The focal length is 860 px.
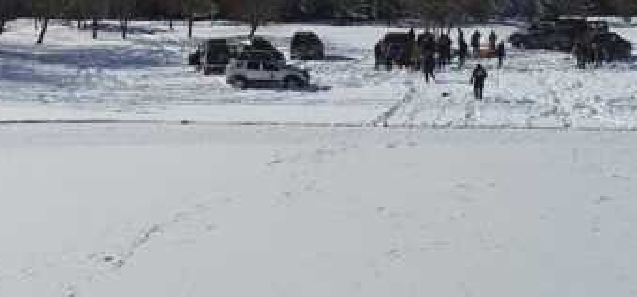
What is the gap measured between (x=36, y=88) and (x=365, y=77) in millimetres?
12040

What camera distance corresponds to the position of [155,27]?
6427cm

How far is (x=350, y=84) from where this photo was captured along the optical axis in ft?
101

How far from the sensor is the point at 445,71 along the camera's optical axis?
34.0m

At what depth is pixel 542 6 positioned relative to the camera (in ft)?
238

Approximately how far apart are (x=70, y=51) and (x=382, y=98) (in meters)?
26.3

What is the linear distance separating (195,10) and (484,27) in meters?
20.5

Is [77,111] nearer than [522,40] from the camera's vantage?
Yes

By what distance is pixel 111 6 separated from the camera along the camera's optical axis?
5804 centimetres

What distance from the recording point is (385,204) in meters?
12.4

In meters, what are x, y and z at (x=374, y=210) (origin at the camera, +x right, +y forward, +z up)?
(0.77, 12.07, -0.86)

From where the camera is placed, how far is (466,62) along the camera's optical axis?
124 ft

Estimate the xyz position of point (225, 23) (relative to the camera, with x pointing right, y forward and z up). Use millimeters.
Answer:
(-7405, 67900, 9816)

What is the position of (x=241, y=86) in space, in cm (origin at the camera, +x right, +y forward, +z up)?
(-265, 2949, 210)

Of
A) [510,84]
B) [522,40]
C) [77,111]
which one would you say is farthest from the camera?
[522,40]

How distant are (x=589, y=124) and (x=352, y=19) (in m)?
51.8

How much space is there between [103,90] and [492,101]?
42.3 ft

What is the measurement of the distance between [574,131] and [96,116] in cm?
1172

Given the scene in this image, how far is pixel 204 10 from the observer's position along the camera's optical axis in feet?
209

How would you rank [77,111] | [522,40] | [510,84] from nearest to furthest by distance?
1. [77,111]
2. [510,84]
3. [522,40]

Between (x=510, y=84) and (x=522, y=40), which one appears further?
(x=522, y=40)

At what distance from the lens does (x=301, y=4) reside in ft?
248
